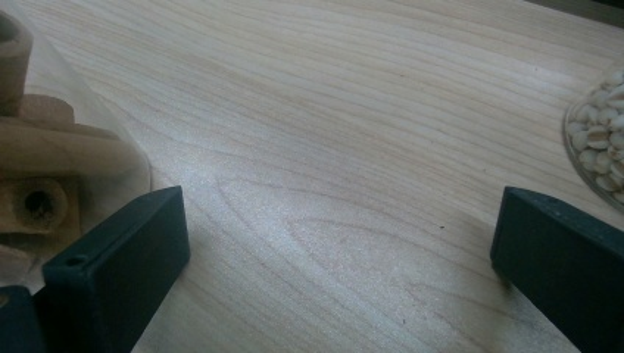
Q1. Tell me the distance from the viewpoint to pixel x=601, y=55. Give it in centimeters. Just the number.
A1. 13

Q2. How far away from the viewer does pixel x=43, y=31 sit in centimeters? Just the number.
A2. 14

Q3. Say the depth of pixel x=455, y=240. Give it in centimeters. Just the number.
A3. 10

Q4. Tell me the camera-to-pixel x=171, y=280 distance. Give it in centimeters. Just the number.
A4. 8

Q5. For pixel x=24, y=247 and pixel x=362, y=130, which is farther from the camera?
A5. pixel x=362, y=130

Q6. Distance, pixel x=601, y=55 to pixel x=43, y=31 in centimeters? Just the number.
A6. 24

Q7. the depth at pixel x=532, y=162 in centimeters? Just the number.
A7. 11

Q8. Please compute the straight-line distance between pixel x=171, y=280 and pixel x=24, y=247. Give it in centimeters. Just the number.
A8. 4

